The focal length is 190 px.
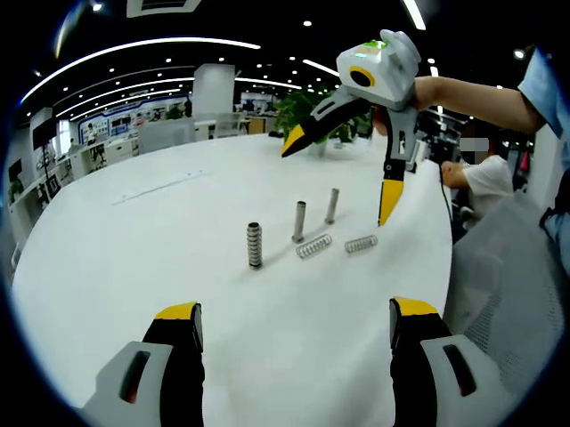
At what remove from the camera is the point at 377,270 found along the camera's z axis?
224 millimetres

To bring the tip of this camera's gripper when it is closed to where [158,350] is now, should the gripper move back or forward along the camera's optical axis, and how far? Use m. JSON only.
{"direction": "back", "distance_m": 0.070}

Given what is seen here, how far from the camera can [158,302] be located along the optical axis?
0.495 ft

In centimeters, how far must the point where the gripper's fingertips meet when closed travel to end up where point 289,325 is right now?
6.1

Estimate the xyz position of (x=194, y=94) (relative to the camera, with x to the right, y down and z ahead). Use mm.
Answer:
(-2740, -3402, 3955)

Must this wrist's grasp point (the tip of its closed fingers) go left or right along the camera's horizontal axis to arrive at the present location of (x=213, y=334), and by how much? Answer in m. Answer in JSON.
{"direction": "left", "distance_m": 0.076}

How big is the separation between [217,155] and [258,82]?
6054mm

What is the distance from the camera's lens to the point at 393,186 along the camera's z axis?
166 millimetres

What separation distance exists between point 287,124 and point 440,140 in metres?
4.910

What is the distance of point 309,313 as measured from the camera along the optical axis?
0.558ft

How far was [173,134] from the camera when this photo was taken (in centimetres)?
107.4

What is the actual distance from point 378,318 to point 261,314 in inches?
4.75

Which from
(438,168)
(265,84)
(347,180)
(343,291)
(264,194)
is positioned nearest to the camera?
(343,291)

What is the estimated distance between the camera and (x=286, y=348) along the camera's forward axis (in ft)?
0.445

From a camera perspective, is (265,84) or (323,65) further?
(265,84)

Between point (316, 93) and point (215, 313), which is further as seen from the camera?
point (316, 93)

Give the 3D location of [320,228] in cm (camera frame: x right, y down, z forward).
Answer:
(4.4, 1.9, 30.2)

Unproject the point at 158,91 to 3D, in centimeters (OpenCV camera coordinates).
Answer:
(-440.7, -410.4, 396.2)

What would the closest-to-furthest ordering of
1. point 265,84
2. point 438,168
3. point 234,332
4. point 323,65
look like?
point 234,332
point 438,168
point 323,65
point 265,84

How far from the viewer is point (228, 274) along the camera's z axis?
0.204 meters

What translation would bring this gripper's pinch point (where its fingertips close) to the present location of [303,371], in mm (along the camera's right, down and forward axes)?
(5, 69, 1)

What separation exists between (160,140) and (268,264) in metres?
1.333

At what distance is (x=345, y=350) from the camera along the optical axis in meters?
0.135

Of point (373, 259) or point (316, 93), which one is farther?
point (316, 93)

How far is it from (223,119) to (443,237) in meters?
3.165

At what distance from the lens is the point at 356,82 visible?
0.150 meters

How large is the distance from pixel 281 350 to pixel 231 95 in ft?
19.051
